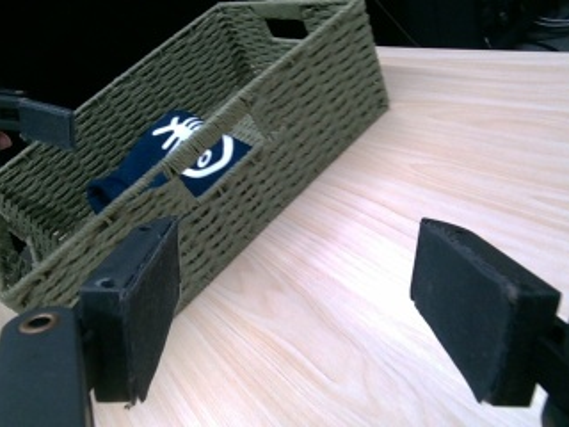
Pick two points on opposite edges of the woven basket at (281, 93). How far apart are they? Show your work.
Real size ≈ 37.4 cm
Edge pixels: (8, 303), (367, 23)
Apparent size = √((367 - 8)² + (303 - 23)²) = 455 px
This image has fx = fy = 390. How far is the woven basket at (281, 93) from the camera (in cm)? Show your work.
Distance = focal length · real size / apparent size = 390 · 37.4 / 455 = 32.1 cm
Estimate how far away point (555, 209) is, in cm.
26.6
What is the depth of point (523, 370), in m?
0.068
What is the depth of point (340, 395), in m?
0.245
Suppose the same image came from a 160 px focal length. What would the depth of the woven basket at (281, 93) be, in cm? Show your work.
Distance = focal length · real size / apparent size = 160 · 37.4 / 455 = 13.2 cm
